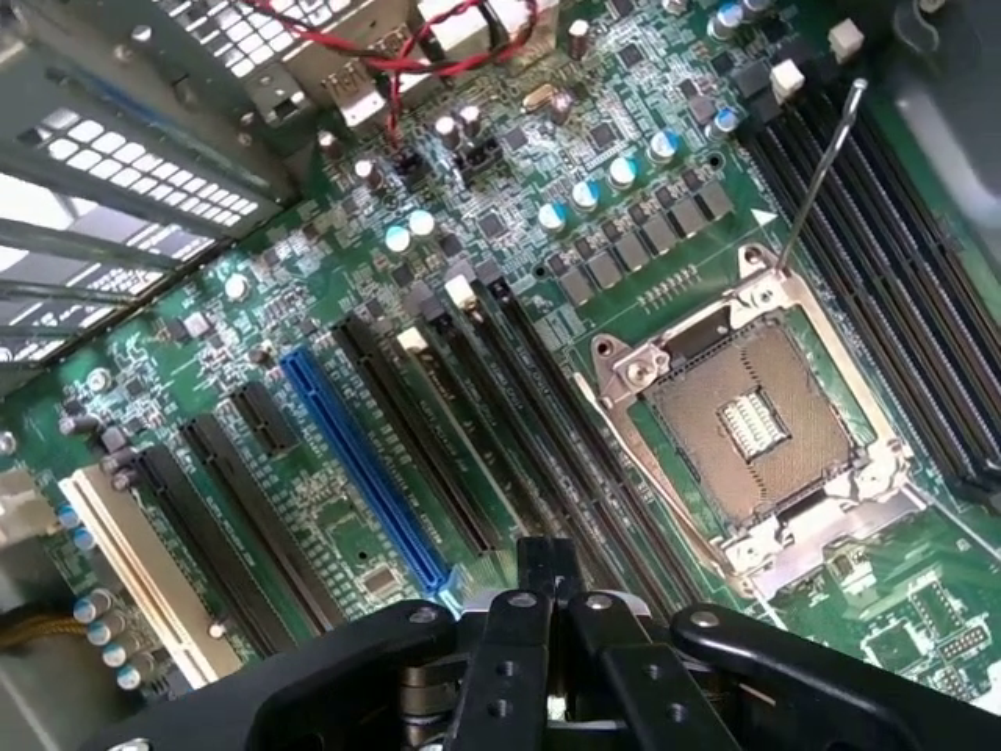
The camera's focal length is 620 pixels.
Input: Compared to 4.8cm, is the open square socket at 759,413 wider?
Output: Yes.
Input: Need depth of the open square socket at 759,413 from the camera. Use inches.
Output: Roughly 7.9in from the viewpoint.
